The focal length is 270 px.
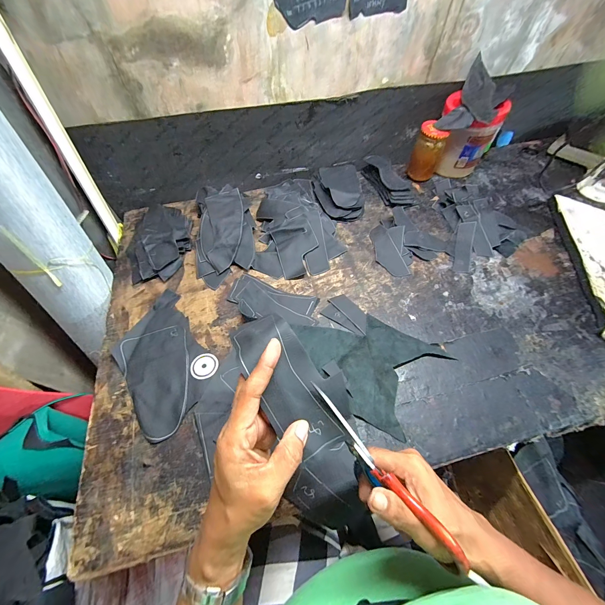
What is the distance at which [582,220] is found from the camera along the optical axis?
54.0 centimetres

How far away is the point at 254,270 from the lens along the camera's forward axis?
0.51m

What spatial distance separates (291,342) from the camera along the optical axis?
23.9 cm

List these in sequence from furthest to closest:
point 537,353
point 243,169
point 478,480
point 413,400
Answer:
1. point 243,169
2. point 478,480
3. point 537,353
4. point 413,400

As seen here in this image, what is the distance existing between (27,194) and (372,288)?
52.5 cm

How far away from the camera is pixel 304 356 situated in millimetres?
241

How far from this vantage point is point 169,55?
0.47 m

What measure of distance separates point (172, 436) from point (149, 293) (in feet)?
0.84

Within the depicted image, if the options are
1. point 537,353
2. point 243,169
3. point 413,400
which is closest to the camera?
point 413,400

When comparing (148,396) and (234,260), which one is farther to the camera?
(234,260)

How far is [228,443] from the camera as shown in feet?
0.65

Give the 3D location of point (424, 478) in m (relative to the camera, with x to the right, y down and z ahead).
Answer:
(0.109, 0.156, 0.241)

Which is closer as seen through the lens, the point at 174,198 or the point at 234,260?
the point at 234,260

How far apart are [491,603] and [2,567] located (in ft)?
1.81

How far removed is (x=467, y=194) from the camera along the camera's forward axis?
590mm

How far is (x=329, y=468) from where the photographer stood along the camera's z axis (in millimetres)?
328

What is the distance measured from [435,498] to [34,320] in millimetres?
736

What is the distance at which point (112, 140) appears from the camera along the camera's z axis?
1.813ft

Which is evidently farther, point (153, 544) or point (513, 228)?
point (513, 228)

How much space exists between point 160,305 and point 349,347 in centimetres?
32.9

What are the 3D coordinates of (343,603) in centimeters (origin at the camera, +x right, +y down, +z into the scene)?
(3.9, 28.9, 26.0)

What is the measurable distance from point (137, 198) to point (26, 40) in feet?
0.94

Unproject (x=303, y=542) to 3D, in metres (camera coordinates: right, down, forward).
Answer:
(0.002, 0.302, 0.341)
